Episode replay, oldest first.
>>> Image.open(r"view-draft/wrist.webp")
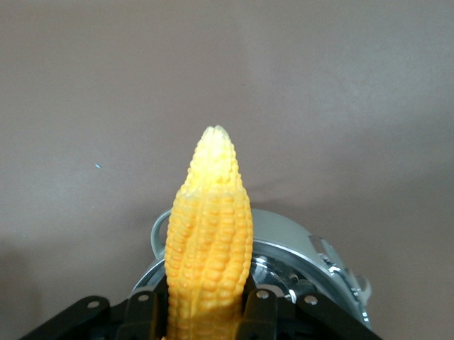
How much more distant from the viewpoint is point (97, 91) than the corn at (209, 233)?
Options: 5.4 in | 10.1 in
10.1 in
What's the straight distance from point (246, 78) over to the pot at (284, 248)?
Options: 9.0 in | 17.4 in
9.0 in
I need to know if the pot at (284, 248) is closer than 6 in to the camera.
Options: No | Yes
No
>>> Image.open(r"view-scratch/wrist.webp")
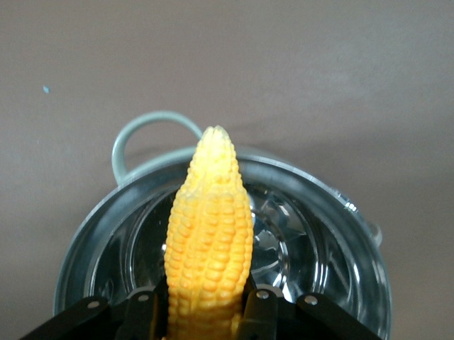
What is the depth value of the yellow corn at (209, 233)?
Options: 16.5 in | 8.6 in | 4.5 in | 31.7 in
4.5 in
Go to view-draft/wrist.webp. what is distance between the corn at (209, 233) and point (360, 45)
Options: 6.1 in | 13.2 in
13.2 in
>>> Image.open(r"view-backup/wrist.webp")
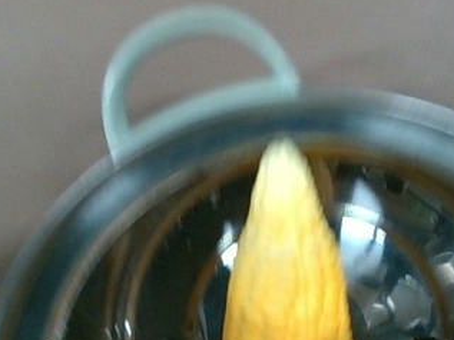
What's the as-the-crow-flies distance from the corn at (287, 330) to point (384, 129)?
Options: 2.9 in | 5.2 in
2.9 in
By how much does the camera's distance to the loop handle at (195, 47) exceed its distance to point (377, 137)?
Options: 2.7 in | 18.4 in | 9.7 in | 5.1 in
5.1 in
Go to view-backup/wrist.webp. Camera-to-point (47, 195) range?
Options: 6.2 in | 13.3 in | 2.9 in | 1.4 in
13.3 in
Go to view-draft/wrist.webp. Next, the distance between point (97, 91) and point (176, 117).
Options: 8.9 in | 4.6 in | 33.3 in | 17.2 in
4.6 in
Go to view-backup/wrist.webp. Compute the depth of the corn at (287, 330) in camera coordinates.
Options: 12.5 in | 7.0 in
7.0 in
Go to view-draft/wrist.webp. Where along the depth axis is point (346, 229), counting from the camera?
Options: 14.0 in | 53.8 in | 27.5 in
14.0 in
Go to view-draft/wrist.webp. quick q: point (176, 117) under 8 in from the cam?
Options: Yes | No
No
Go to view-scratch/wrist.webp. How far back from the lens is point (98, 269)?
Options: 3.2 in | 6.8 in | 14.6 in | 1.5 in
6.8 in
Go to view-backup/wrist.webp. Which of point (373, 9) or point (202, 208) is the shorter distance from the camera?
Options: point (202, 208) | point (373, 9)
point (202, 208)
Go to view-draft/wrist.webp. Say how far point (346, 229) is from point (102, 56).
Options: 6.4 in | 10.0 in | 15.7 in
15.7 in
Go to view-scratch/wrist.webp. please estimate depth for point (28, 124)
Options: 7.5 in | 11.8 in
11.8 in
